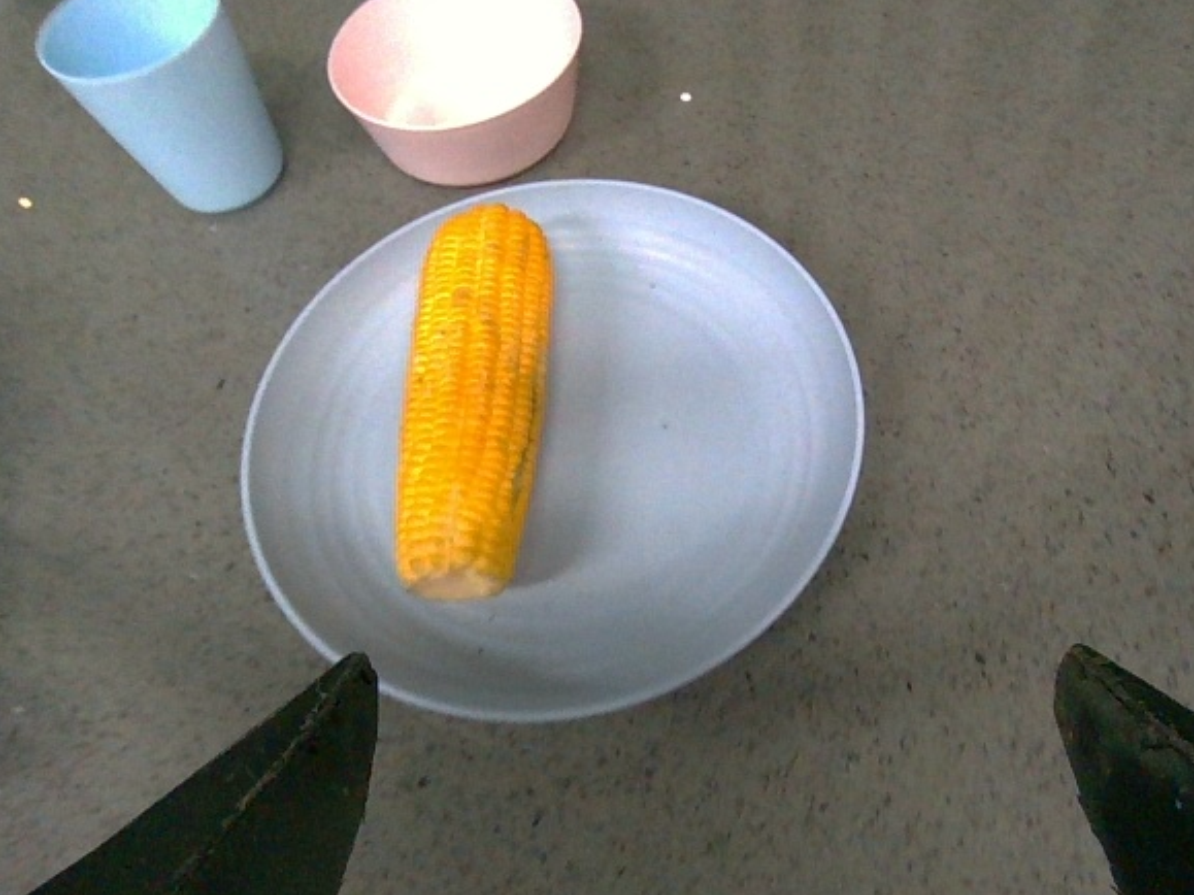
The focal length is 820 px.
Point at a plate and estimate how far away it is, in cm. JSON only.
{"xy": [702, 448], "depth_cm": 30.8}
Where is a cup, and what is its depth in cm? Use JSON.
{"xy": [184, 87], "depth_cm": 33.9}
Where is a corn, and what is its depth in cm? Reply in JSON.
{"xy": [473, 405], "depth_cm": 27.5}
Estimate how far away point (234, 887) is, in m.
0.07
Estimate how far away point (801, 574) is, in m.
0.26
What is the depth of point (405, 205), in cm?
39.2
